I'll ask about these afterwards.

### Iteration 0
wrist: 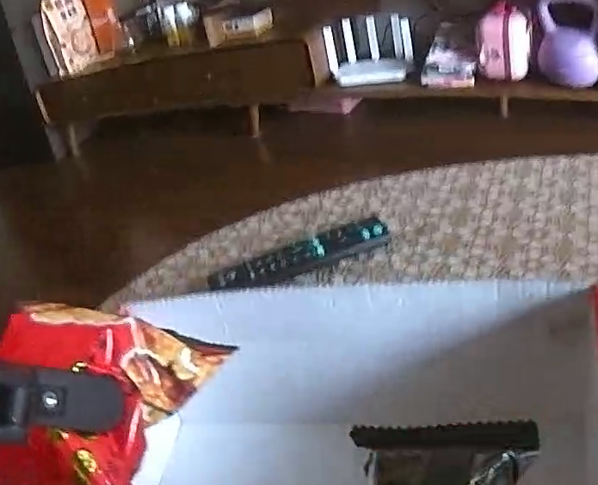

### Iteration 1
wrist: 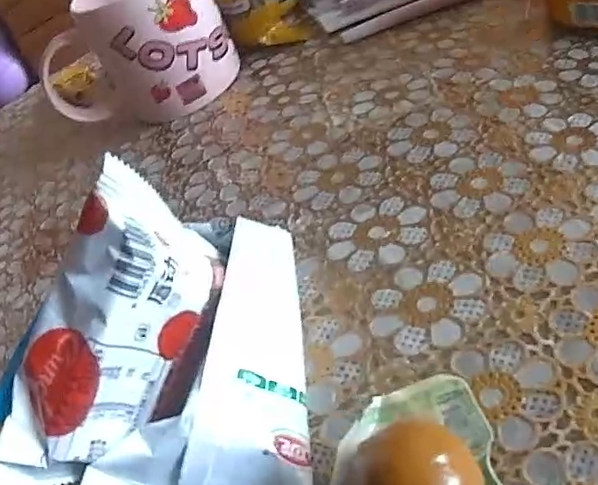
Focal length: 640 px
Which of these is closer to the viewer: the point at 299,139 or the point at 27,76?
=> point at 299,139
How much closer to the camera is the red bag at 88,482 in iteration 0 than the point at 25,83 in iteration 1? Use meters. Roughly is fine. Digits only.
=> 1.4
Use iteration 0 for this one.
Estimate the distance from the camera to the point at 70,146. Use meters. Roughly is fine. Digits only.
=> 2.6
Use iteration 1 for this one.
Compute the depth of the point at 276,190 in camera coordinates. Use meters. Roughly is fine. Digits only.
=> 0.3
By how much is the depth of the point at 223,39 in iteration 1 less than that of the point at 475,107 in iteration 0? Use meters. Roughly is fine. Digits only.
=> 1.6
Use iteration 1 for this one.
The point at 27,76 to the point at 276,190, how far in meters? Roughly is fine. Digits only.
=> 1.5
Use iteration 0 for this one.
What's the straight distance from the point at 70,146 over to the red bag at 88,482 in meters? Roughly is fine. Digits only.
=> 2.6
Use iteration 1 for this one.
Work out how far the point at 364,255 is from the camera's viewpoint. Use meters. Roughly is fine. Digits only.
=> 0.3
